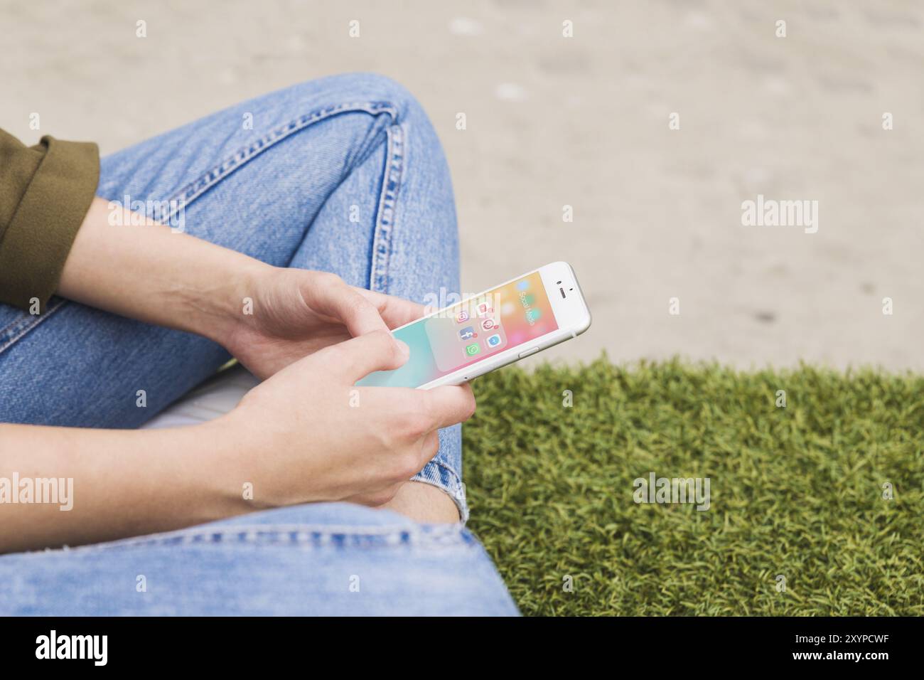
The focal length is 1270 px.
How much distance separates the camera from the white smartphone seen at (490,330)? Maybe 61.3 centimeters.
